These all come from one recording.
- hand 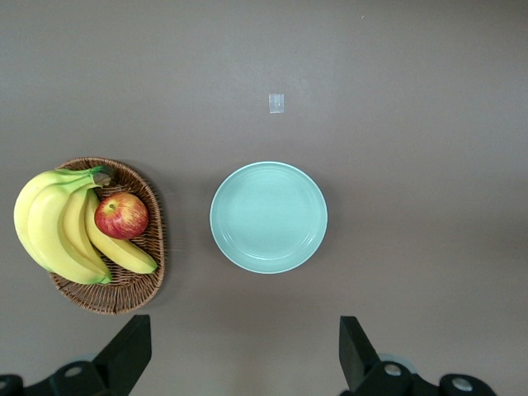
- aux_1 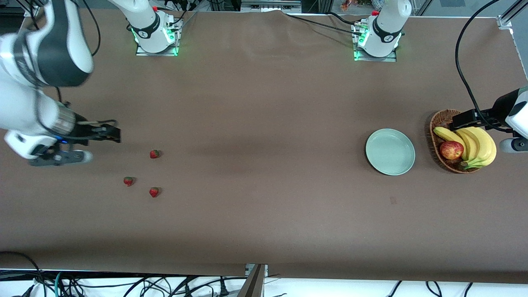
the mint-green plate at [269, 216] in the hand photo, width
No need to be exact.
Looks like 8in.
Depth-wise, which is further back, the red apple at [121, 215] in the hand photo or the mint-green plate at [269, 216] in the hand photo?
My answer is the mint-green plate.
